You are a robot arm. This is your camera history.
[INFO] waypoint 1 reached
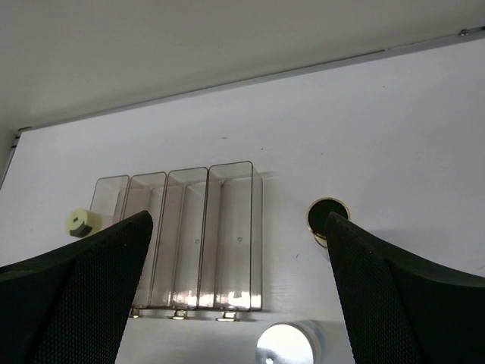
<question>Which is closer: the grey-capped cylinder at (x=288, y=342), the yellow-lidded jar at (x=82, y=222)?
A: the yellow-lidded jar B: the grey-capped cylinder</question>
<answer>B</answer>
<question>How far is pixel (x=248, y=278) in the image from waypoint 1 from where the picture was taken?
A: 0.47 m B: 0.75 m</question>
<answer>A</answer>
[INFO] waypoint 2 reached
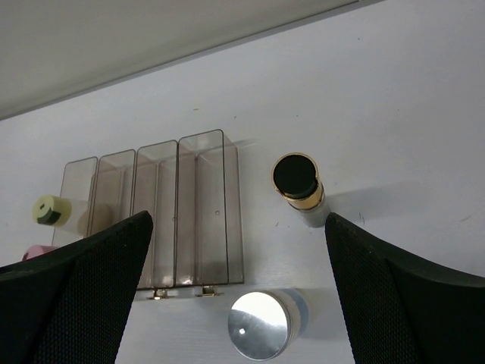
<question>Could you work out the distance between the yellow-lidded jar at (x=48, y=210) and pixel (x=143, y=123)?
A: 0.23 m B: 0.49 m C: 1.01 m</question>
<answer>A</answer>
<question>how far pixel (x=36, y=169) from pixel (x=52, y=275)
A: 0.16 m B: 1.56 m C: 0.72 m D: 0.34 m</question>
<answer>C</answer>
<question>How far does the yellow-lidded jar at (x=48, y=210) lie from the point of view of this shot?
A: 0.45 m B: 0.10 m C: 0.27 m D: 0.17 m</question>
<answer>A</answer>
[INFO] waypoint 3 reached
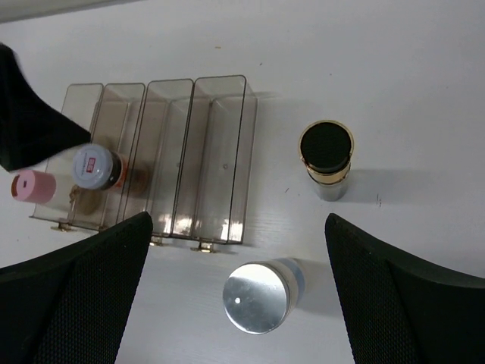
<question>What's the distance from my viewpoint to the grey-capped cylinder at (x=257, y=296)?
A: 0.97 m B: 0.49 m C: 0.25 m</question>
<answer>C</answer>
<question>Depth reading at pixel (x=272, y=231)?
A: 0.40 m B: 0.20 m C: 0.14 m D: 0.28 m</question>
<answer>A</answer>
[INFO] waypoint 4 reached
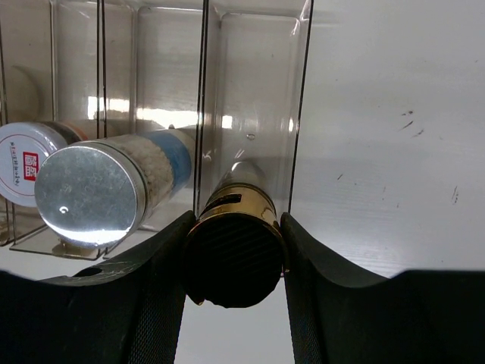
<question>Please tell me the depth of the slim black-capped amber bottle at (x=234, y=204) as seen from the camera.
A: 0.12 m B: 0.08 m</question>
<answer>A</answer>
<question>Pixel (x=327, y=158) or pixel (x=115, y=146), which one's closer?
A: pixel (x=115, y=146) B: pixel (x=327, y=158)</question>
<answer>A</answer>
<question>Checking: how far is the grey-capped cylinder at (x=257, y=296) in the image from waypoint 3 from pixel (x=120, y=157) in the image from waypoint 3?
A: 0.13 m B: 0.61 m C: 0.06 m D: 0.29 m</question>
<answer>D</answer>
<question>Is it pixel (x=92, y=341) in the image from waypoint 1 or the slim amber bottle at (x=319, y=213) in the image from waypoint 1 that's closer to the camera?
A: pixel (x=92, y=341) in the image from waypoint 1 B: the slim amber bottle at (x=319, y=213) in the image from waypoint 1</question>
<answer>A</answer>
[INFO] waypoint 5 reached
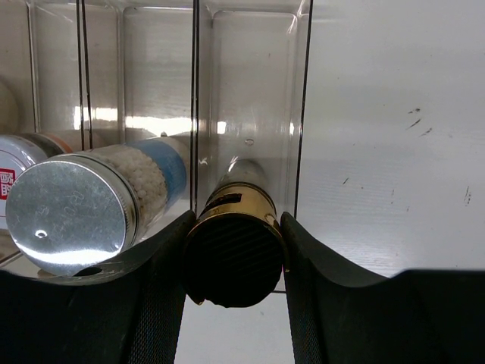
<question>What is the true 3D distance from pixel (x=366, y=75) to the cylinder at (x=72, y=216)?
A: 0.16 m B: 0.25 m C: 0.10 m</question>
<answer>B</answer>
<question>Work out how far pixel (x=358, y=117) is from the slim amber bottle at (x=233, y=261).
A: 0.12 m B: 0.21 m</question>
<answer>B</answer>
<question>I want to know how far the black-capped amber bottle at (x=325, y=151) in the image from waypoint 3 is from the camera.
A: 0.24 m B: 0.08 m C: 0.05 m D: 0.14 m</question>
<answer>A</answer>
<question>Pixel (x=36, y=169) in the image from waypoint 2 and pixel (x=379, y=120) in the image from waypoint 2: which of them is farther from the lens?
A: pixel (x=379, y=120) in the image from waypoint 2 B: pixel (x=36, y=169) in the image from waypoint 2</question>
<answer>B</answer>
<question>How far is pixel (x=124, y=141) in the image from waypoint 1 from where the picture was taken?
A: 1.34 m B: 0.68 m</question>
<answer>B</answer>
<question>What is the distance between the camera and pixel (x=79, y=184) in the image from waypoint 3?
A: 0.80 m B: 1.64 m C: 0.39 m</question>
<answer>C</answer>
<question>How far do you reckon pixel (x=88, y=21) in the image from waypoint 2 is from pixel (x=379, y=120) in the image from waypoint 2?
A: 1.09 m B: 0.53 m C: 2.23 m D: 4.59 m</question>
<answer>B</answer>
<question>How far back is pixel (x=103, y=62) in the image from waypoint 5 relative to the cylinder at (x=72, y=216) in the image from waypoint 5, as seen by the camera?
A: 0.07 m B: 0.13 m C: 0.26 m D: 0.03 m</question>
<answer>B</answer>
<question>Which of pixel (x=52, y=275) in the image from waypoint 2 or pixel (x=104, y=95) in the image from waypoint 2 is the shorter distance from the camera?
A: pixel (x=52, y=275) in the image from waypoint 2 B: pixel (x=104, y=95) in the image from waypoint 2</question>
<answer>A</answer>
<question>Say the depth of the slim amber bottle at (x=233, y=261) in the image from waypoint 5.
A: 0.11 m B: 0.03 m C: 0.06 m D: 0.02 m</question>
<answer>A</answer>
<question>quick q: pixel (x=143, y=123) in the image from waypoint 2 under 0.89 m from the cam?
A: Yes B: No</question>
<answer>A</answer>
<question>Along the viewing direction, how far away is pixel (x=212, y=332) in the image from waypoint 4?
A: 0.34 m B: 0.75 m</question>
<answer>A</answer>
